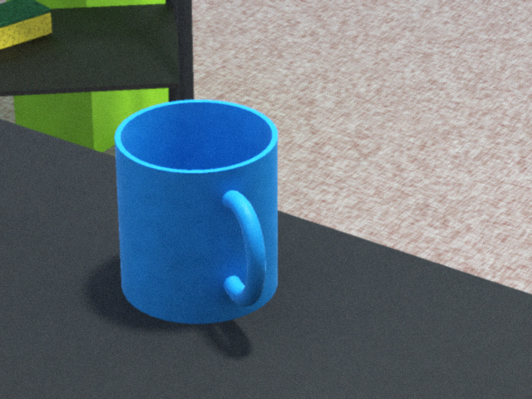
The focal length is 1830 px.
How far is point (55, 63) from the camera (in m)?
2.248
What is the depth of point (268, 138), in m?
1.015
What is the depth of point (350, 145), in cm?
266.8
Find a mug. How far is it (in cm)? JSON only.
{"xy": [198, 214], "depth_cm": 97.2}
